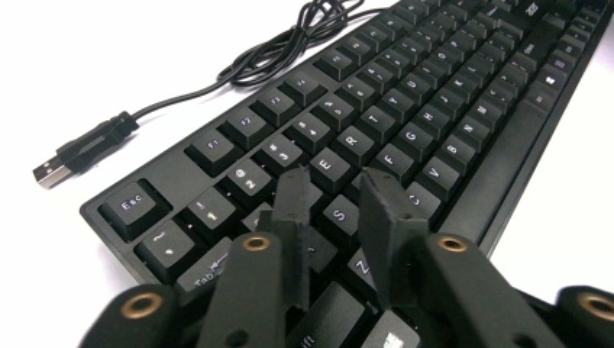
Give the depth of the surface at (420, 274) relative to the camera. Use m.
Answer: about 0.069 meters
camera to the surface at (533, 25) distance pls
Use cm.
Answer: about 23.5 centimeters
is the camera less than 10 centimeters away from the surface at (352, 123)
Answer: no
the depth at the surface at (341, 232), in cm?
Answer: about 11.9 centimeters
